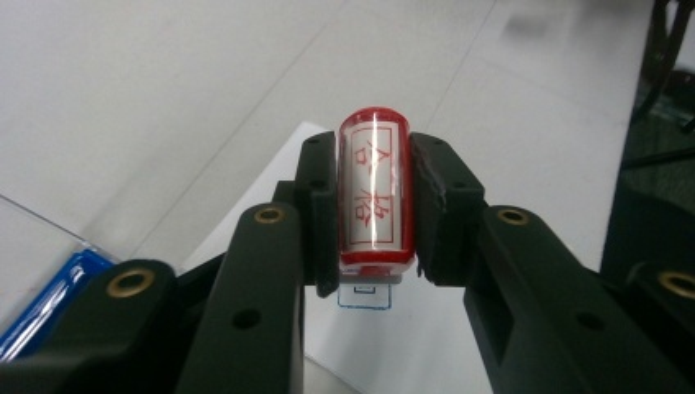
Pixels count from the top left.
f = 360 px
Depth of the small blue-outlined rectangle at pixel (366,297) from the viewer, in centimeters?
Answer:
15.9 centimeters.
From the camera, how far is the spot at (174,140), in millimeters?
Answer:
Depth: 190 millimeters.
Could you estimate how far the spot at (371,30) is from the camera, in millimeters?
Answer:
Roughly 237 millimeters.
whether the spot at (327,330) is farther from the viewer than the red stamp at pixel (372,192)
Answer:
yes
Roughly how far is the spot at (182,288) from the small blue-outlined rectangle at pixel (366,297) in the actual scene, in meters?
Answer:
Looks like 0.102 meters.
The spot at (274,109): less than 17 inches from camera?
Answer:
yes
